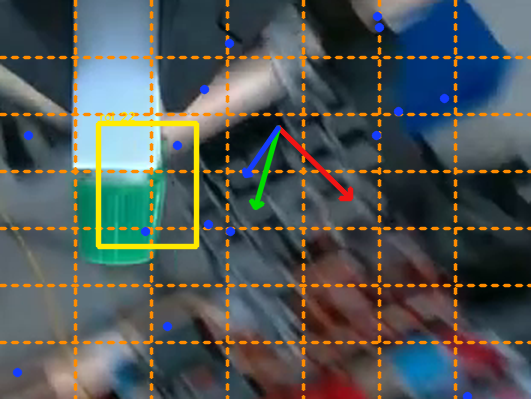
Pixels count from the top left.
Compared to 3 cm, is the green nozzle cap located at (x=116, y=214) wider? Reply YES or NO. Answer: NO.
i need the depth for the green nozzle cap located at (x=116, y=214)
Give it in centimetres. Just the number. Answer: 9.3
